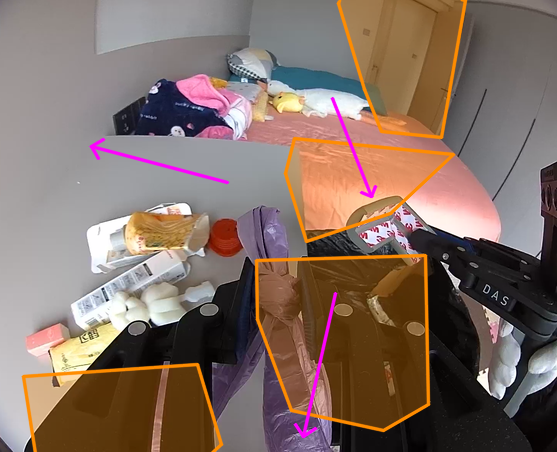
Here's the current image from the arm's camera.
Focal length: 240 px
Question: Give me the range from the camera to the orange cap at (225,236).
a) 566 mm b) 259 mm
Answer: b

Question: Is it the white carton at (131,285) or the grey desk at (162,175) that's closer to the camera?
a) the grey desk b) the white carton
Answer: b

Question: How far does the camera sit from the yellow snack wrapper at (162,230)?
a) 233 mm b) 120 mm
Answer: a

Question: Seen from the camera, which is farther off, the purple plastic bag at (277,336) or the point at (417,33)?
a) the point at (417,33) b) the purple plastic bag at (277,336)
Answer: a

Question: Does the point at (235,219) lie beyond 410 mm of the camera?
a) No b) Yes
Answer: a

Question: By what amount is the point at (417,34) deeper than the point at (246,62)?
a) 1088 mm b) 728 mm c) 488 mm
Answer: a

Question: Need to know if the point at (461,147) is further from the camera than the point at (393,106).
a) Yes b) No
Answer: b

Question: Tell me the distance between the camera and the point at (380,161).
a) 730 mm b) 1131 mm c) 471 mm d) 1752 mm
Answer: b

